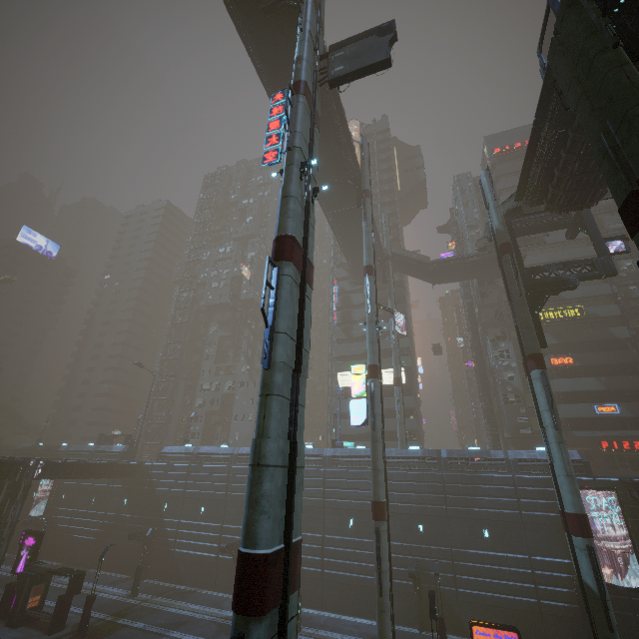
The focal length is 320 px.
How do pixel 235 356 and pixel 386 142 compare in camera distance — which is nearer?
pixel 235 356

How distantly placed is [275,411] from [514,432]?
136 feet

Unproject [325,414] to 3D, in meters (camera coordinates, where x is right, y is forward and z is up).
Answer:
(1.53, 75.50, -22.53)

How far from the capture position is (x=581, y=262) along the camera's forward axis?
2331 centimetres

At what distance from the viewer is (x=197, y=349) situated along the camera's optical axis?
65.8 metres

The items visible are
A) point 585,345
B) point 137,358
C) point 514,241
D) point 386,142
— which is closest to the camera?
point 514,241

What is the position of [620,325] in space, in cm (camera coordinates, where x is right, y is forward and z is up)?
(3907, 4147, -84)

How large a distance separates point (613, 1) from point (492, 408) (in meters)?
40.9

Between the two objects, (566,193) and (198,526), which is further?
(198,526)

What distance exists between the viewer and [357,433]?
4606 cm

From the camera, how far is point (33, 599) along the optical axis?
1028 inches

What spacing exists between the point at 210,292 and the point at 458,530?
2298 inches

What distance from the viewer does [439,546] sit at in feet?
94.3

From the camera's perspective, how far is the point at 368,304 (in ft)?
85.4

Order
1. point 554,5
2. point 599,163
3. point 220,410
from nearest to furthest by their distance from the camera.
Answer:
point 599,163 < point 554,5 < point 220,410

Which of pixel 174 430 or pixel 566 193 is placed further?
pixel 174 430

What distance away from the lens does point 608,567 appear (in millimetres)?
24500

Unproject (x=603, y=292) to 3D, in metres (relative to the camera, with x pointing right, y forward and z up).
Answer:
(36.40, 40.94, 3.52)

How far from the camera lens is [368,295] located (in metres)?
26.5

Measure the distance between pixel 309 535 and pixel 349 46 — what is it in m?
39.7

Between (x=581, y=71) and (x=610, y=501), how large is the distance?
103ft

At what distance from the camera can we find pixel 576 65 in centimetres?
1080

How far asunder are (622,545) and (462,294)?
122ft
